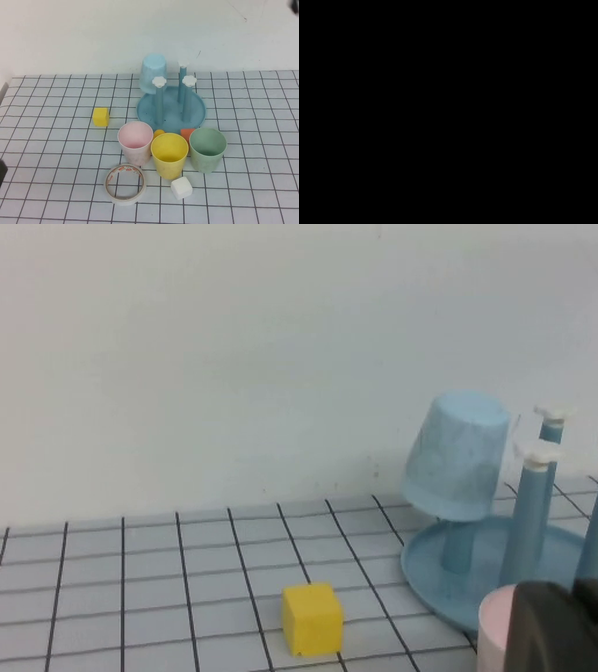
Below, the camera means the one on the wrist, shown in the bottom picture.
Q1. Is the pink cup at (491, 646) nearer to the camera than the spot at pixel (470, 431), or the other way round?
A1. The pink cup at (491, 646).

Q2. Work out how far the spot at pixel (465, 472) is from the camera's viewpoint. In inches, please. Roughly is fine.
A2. 19 in.

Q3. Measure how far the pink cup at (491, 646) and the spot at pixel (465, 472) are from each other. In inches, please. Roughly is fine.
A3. 6 in.

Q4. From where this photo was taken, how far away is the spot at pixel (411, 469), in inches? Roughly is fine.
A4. 20 in.

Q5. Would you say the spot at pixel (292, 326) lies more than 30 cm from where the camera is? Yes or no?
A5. Yes.

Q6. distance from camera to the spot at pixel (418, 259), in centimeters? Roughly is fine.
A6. 57 cm.

